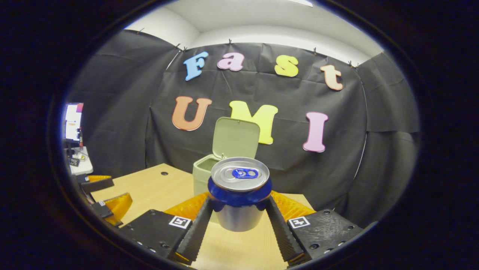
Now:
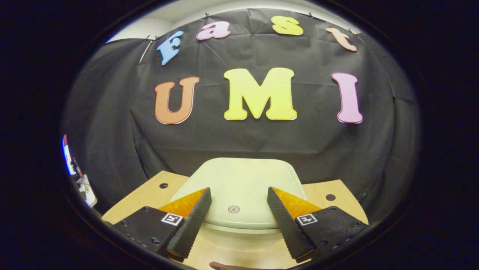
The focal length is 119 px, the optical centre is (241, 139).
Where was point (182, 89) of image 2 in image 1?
[197, 106]
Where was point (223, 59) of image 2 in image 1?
[231, 90]
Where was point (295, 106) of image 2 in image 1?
[273, 135]
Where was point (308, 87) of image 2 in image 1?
[286, 122]
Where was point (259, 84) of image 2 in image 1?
[252, 116]
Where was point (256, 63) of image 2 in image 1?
[254, 99]
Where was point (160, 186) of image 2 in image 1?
[161, 173]
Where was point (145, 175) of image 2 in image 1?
[145, 164]
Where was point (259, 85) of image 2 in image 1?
[251, 116]
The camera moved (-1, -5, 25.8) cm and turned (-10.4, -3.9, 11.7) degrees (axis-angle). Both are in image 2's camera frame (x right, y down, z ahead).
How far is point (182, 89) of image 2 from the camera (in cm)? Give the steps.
In image 1: (197, 106)
Lens distortion: too large to triangulate
Estimated depth ~ 56.7 cm
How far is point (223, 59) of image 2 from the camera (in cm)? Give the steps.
In image 1: (231, 90)
Lens distortion: too large to triangulate
Estimated depth ~ 51.7 cm
